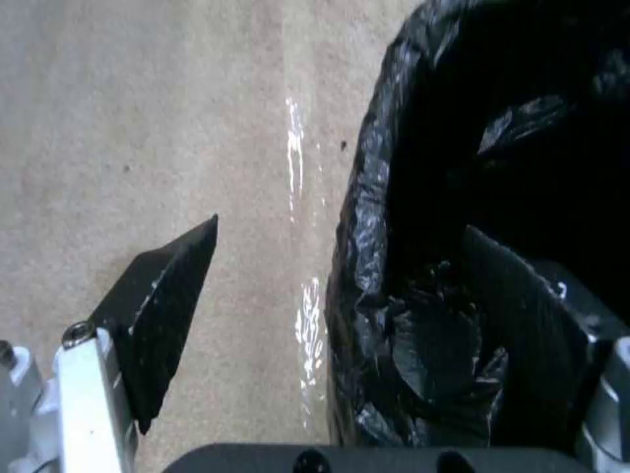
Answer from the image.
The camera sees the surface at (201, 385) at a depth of 329 mm.
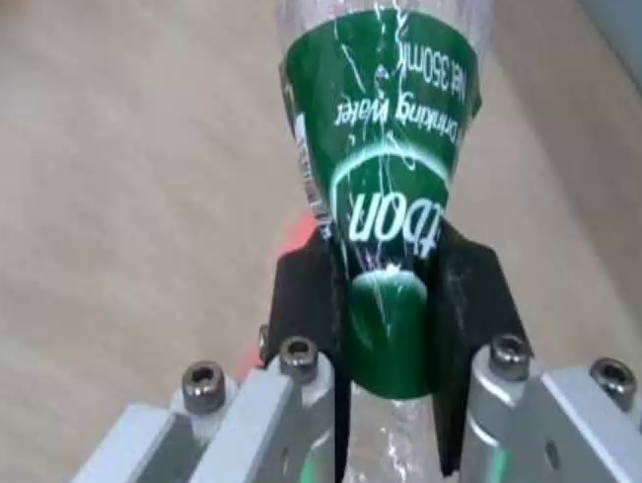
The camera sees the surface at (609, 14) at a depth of 496 mm.
